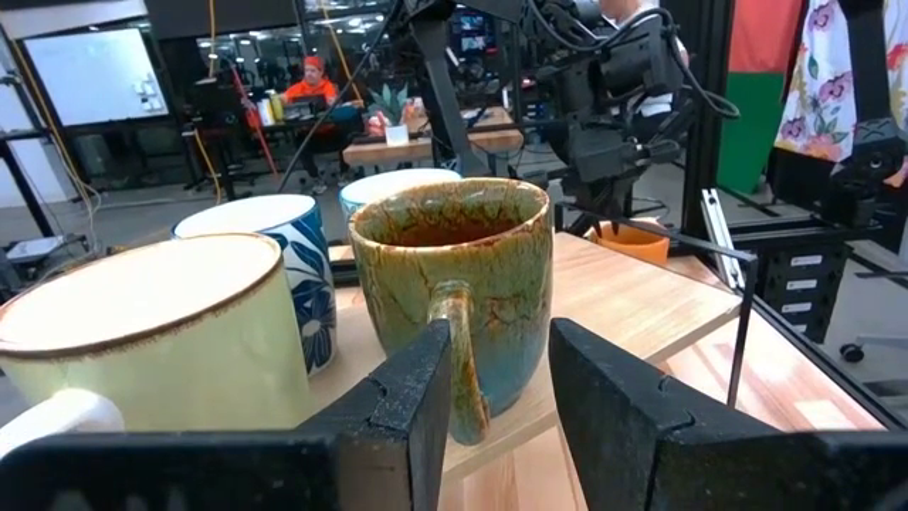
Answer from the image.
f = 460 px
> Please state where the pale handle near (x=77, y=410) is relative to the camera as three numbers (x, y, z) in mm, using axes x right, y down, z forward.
(-111, 44, 132)
